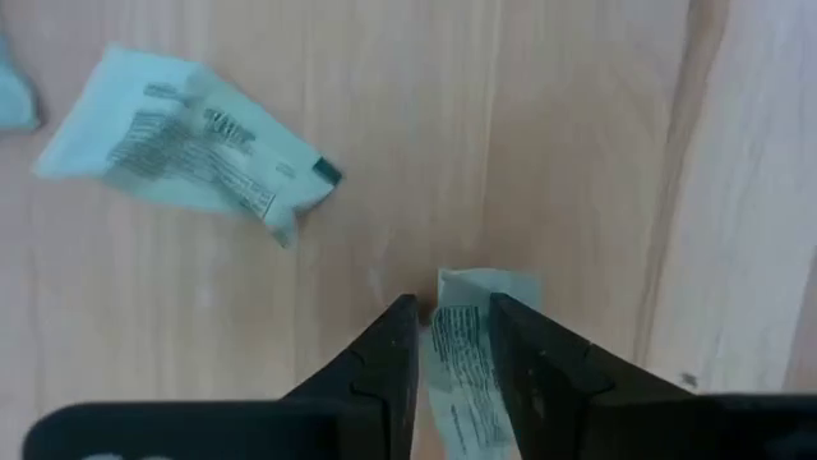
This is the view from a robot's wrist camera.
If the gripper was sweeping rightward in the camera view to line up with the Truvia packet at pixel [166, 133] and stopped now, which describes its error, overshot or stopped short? overshot
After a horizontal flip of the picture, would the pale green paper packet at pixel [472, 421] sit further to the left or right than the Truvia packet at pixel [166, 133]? left
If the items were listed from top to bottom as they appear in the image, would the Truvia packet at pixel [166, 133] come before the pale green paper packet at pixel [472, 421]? yes
